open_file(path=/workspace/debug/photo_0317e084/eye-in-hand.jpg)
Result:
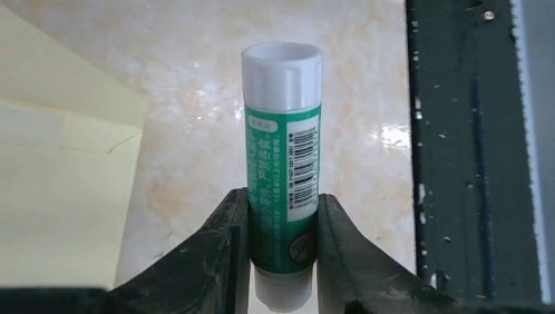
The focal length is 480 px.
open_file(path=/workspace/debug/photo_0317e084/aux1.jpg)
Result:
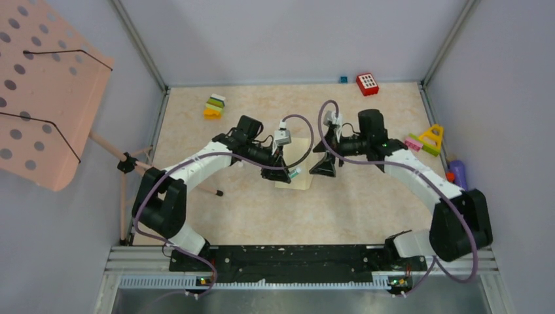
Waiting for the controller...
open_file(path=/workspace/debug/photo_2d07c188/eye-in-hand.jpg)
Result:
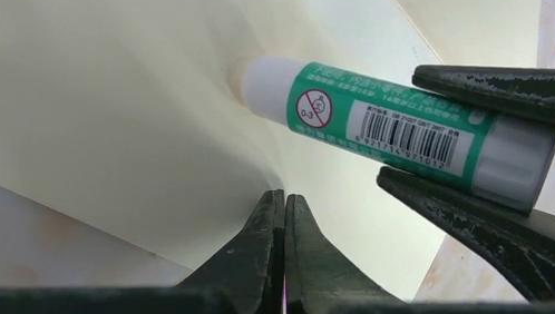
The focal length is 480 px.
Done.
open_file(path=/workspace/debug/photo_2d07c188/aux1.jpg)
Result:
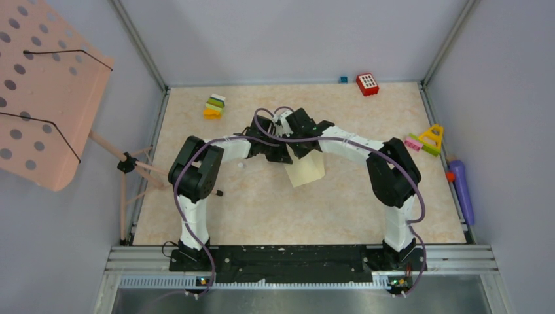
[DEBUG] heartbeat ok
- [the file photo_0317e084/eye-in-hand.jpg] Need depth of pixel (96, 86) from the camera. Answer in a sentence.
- The z-distance from the camera to pixel (96, 86) is 26.2 cm.
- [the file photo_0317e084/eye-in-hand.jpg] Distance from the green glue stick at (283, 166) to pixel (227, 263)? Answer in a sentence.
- Going straight from pixel (227, 263) to the green glue stick at (283, 166) covers 3.4 cm.
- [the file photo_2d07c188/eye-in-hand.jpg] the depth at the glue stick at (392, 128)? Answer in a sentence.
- The glue stick at (392, 128) has a depth from the camera of 10.5 cm.
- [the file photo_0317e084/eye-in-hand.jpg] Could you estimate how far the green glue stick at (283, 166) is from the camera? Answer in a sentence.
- The range from the camera to the green glue stick at (283, 166) is 11.9 cm.
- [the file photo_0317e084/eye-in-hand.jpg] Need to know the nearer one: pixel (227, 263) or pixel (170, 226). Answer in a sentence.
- For pixel (227, 263) versus pixel (170, 226), closer to the camera is pixel (227, 263).
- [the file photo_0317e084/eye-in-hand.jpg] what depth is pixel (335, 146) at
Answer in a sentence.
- The camera sees pixel (335, 146) at a depth of 32.4 cm.
